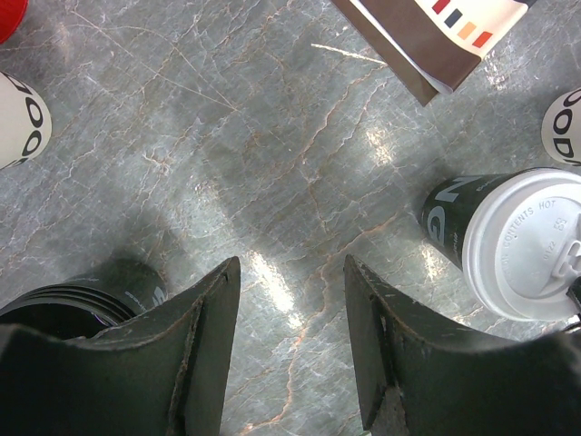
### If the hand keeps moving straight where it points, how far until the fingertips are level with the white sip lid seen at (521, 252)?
30 millimeters

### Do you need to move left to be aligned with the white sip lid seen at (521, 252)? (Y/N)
N

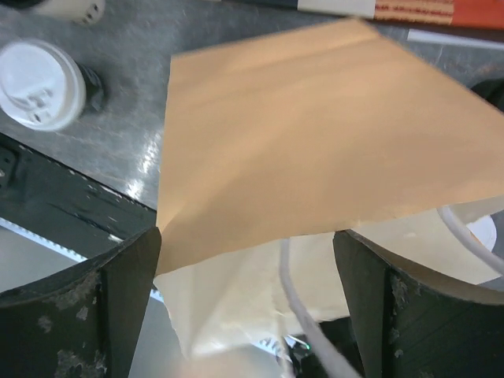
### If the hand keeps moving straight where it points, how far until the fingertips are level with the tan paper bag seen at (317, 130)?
76 millimeters

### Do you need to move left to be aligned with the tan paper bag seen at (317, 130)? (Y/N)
N

